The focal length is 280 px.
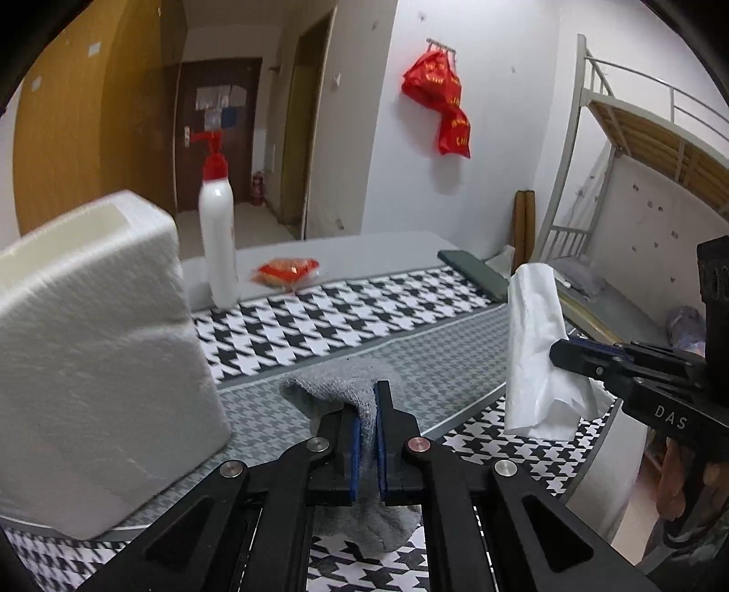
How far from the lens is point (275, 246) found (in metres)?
0.446

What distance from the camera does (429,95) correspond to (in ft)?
3.285

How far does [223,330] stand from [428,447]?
26.1cm

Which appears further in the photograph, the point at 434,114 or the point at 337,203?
the point at 337,203

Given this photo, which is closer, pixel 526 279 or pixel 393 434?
pixel 393 434

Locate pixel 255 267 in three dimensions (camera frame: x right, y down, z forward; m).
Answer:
(-0.160, -0.071, 0.381)

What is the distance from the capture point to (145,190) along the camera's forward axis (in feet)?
4.620

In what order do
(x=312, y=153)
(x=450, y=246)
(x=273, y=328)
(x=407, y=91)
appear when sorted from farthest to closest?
(x=312, y=153) → (x=407, y=91) → (x=450, y=246) → (x=273, y=328)

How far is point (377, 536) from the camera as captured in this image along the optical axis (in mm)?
97

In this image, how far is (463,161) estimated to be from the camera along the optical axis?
1.419m

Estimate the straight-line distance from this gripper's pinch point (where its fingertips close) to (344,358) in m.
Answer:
0.137

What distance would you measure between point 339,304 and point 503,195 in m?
1.981

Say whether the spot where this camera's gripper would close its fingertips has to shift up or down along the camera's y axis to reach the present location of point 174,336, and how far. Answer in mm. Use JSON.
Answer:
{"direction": "up", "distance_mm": 26}

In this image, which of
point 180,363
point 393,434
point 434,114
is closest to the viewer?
point 393,434

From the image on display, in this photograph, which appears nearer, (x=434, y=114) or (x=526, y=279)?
(x=526, y=279)

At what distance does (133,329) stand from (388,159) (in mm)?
1385

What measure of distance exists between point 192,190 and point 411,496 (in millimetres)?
3870

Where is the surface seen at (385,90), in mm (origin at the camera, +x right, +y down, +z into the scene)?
(86, -1038, 973)

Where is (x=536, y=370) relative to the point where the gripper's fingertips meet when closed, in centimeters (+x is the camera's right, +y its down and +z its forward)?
(10.4, -0.2, 1.6)

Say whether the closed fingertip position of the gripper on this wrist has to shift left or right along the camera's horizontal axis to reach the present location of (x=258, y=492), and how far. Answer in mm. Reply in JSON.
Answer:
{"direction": "left", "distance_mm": 29}

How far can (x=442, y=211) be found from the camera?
5.182 feet

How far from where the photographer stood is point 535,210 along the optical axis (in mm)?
1924

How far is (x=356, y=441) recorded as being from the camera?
8.3cm

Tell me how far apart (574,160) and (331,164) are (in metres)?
1.866

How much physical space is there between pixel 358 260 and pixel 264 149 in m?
3.509

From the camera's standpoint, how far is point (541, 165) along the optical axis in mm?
1775

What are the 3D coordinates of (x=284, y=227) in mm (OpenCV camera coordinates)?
(-821, -894, 2622)
